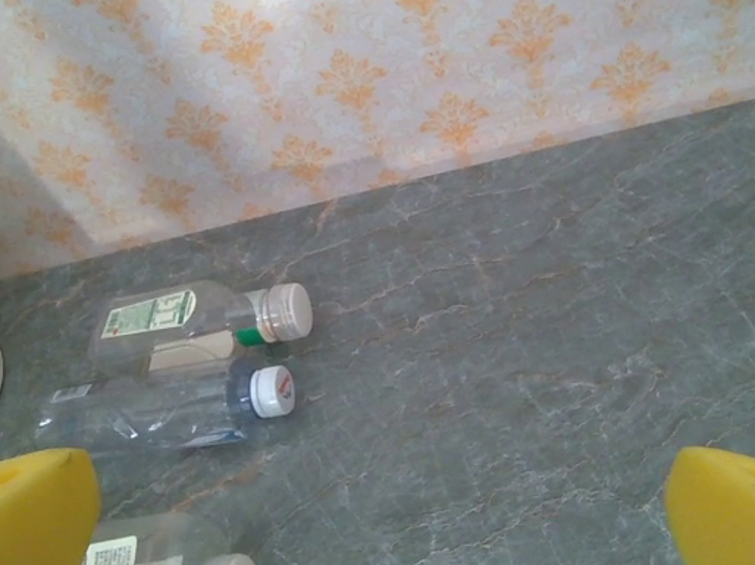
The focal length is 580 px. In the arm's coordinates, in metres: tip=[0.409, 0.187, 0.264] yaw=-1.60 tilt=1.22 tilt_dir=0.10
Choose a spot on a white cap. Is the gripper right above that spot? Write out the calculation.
White cap: pixel (271, 385)
Going straight down, the gripper lands: below the image
Gap right in the image ≈ -0.143 m
Gap up in the image ≈ 0.152 m
Image right, in the arm's axes = (cos(yaw), sin(yaw)) = (cos(-1.60), sin(-1.60)) = (-0.029, -1.000)
Image up, in the arm's axes = (-sin(yaw), cos(yaw)) = (1.000, -0.029)
Move = gap right × image right + gap up × image up = -0.143 × (-0.029, -1.000) + 0.152 × (1.000, -0.029) = (0.156, 0.139) m
New position = tip + move = (0.409, 0.187) + (0.156, 0.139) = (0.565, 0.326) m
Distance to move = √(0.156² + 0.139²) = 0.209 m
Lined up (within 0.02 m)? 0.209 ≥ 0.02, so no
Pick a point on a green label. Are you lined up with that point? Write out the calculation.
Green label: pixel (165, 311)
Going straight down, the gripper lands: below the image
Gap right in the image ≈ -0.226 m
Gap up in the image ≈ 0.215 m
Image right, in the arm's axes = (cos(yaw), sin(yaw)) = (cos(-1.60), sin(-1.60)) = (-0.029, -1.000)
Image up, in the arm's axes = (-sin(yaw), cos(yaw)) = (1.000, -0.029)
Move = gap right × image right + gap up × image up = -0.226 × (-0.029, -1.000) + 0.215 × (1.000, -0.029) = (0.222, 0.220) m
New position = tip + move = (0.409, 0.187) + (0.222, 0.220) = (0.631, 0.407) m
Distance to move = √(0.222² + 0.220²) = 0.313 m
Lined up (within 0.02 m)? 0.313 ≥ 0.02, so no
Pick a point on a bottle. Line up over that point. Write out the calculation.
Bottle: pixel (212, 407)
Going straight down, the gripper lands: below the image
Gap right in the image ≈ -0.181 m
Gap up in the image ≈ 0.141 m
Image right, in the arm's axes = (cos(yaw), sin(yaw)) = (cos(-1.60), sin(-1.60)) = (-0.029, -1.000)
Image up, in the arm's axes = (-sin(yaw), cos(yaw)) = (1.000, -0.029)
Move = gap right × image right + gap up × image up = -0.181 × (-0.029, -1.000) + 0.141 × (1.000, -0.029) = (0.146, 0.177) m
New position = tip + move = (0.409, 0.187) + (0.146, 0.177) = (0.555, 0.364) m
Distance to move = √(0.146² + 0.177²) = 0.229 m
Already lined up (within 0.02 m)? 0.229 ≥ 0.02, so no
